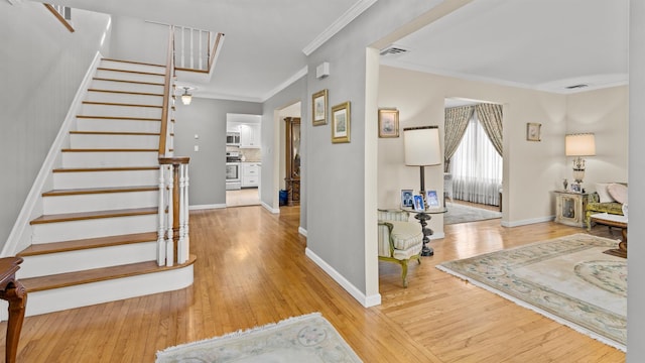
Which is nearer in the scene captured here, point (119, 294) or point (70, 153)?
point (119, 294)

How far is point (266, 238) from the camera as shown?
14.9 ft

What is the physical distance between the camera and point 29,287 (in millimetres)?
2219

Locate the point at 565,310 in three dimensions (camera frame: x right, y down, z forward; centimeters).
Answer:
(197, 104, 242)

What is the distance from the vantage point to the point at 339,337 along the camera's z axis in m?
2.04

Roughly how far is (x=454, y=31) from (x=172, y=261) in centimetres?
362

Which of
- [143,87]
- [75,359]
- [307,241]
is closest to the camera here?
[75,359]

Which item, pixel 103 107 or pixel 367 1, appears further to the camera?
pixel 103 107

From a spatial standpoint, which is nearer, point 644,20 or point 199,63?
point 644,20

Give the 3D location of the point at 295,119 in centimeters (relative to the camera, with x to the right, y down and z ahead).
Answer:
(-68, -157, 760)

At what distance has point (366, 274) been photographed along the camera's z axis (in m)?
2.52

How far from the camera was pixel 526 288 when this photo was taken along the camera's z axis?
2816 mm

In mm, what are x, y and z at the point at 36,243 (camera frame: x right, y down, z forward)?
(-2492, 541, 2617)

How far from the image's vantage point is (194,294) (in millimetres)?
2654

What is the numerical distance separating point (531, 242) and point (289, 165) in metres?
5.33

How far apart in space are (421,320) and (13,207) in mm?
3396

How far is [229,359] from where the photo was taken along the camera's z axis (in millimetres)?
1814

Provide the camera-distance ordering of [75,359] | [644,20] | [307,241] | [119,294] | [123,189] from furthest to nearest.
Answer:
1. [307,241]
2. [123,189]
3. [119,294]
4. [75,359]
5. [644,20]

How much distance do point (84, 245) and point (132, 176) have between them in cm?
97

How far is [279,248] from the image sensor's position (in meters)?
4.07

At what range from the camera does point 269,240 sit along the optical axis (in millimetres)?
4445

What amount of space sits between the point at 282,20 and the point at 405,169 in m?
2.57

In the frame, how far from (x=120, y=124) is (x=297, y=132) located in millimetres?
4329
